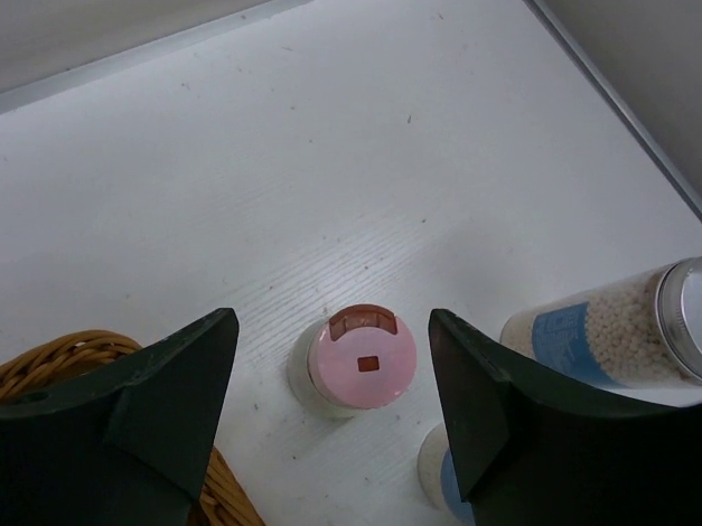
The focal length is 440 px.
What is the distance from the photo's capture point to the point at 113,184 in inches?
11.92

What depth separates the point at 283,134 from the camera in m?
0.339

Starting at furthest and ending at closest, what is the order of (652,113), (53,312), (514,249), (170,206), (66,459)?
(652,113), (514,249), (170,206), (53,312), (66,459)

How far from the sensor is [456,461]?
0.372 ft

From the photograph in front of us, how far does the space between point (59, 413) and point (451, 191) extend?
0.326 meters

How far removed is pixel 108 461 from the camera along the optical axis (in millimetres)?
71

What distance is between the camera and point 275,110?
344mm

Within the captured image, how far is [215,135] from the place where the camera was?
32.8cm

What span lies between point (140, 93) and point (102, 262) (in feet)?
0.439

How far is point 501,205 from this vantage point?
0.359 meters

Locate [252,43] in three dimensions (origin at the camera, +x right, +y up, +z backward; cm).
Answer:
(-8.1, 18.0, -35.8)

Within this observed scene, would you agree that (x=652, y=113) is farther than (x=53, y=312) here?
Yes

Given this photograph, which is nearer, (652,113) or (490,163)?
(490,163)

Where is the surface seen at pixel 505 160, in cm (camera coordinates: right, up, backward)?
(13.1, 8.7, -37.3)

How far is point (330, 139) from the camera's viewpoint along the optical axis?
345 millimetres

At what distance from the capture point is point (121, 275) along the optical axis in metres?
0.286

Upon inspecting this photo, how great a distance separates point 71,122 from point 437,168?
277mm

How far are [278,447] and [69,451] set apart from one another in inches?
9.11

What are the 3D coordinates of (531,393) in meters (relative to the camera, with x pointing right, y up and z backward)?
(0.031, -0.022, -0.075)

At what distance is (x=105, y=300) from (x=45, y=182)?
0.310 feet

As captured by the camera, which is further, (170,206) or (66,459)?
(170,206)

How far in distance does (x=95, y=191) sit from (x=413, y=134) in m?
0.244

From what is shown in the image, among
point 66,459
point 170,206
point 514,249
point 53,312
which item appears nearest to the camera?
point 66,459
